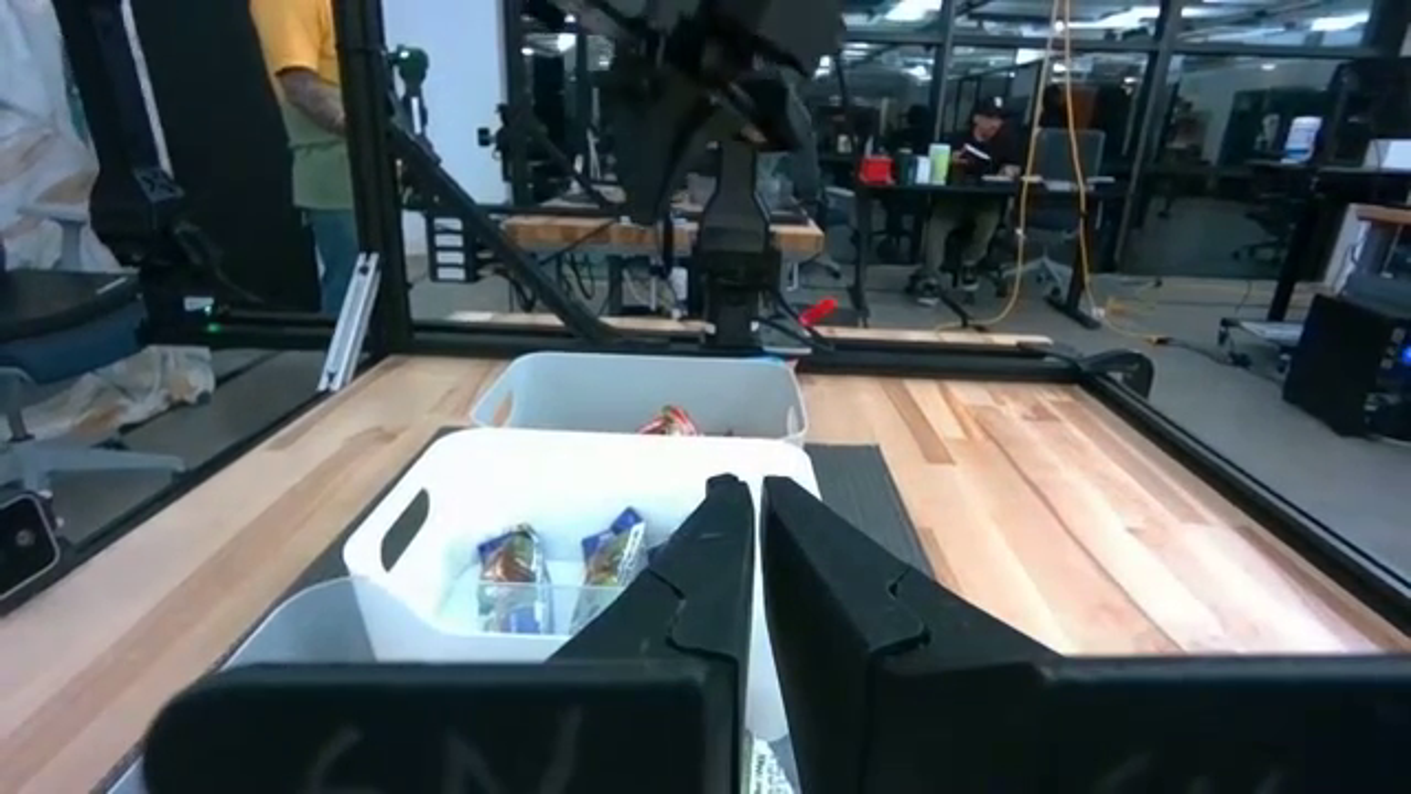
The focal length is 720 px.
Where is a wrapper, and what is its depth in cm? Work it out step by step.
Location: (516, 598)
Opposite edges: (481, 578), (547, 578)
Span in pixels = 547 - 481 = 66 px
Real span ~ 3.4 cm
Distance from the camera = focal length * real span / span in pixels = 720 * 3.4 / 66 = 37.1 cm
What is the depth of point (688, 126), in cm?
37.5
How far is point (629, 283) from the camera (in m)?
1.65
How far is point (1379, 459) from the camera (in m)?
2.55
